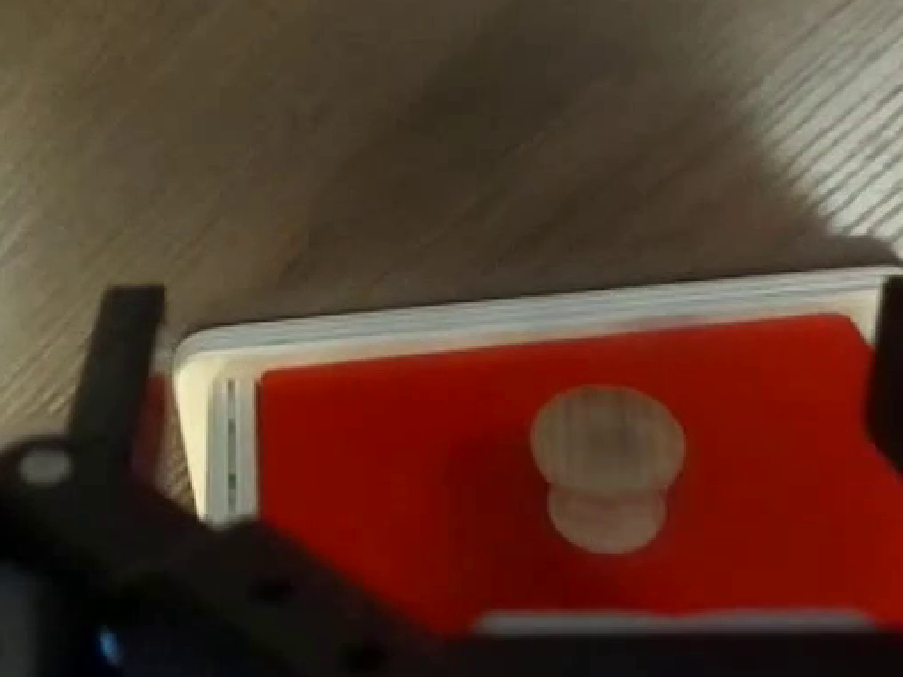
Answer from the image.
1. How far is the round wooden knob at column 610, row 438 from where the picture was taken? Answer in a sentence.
Along the camera's viewing axis, the round wooden knob at column 610, row 438 is 9 in out.
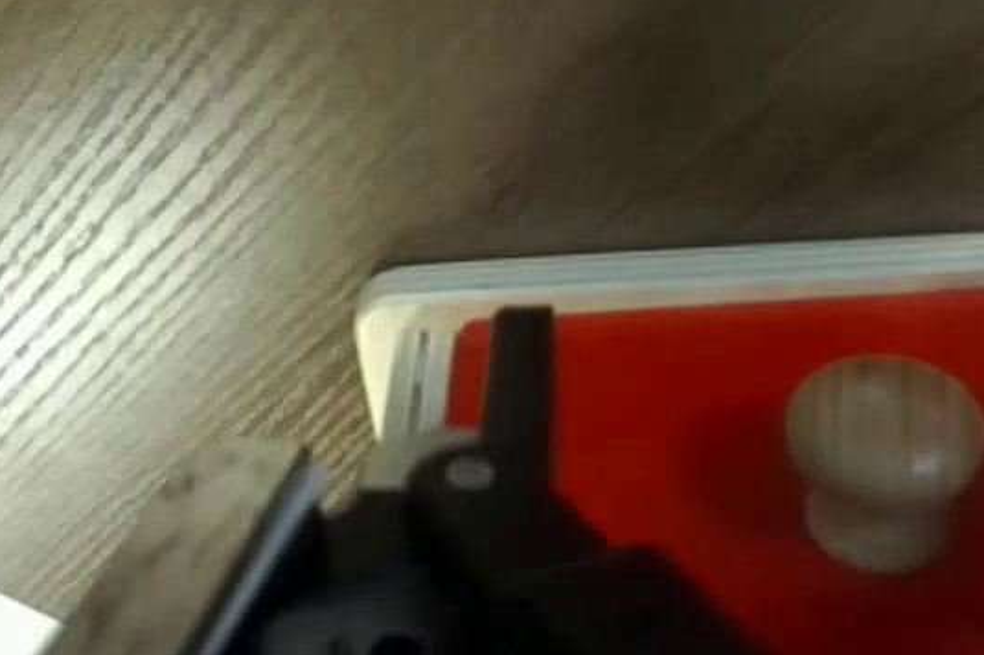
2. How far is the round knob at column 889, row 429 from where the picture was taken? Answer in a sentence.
Along the camera's viewing axis, the round knob at column 889, row 429 is 7 in out.
